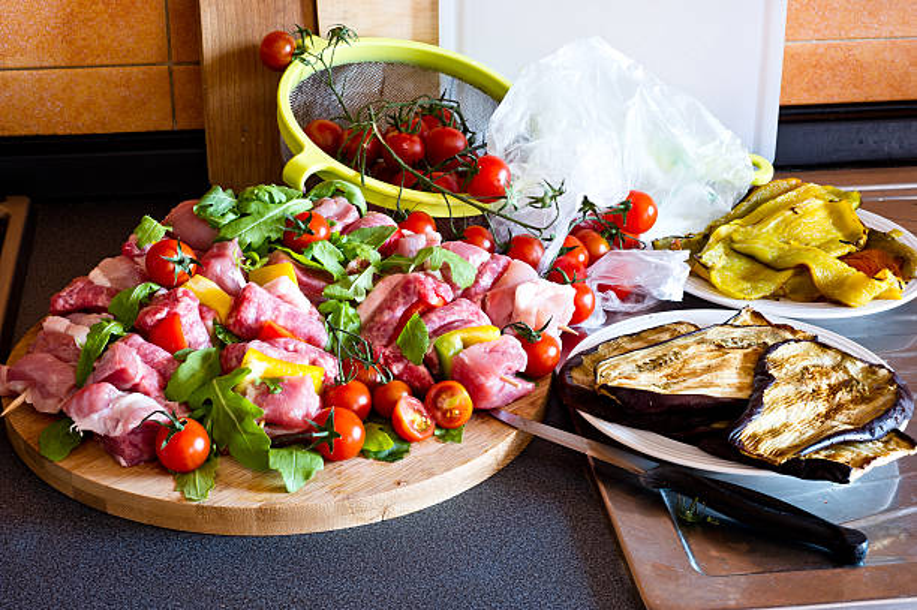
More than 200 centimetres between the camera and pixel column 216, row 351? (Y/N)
N.
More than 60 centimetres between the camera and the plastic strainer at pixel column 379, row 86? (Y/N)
Y.
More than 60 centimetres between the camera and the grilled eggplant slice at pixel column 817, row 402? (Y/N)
Y.
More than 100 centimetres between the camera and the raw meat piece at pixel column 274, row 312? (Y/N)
N.
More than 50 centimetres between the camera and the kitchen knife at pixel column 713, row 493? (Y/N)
Y.
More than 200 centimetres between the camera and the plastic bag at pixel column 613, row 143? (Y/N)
N.
